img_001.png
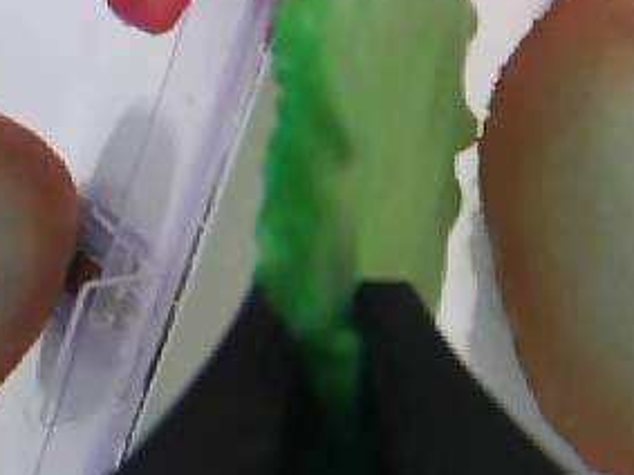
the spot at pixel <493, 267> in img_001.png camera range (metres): 0.22
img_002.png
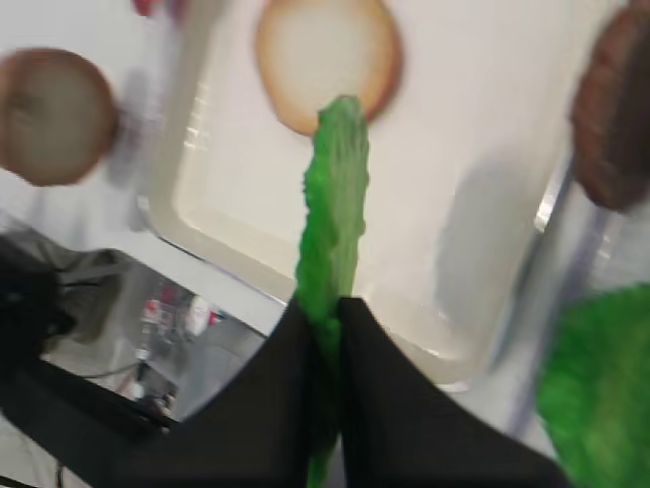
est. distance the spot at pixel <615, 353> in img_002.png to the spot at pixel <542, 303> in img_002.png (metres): 0.06
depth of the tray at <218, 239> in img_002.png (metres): 0.36
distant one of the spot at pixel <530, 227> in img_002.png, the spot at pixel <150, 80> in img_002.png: spot at pixel <150, 80> in img_002.png
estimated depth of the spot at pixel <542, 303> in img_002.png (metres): 0.28
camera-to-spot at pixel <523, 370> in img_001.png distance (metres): 0.22
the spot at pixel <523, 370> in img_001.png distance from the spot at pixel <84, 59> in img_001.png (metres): 0.15
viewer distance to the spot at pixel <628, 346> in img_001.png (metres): 0.19
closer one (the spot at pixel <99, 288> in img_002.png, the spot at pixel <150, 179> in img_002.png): spot at pixel <150, 179> in img_002.png
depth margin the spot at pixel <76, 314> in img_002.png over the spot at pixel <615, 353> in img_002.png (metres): 1.26
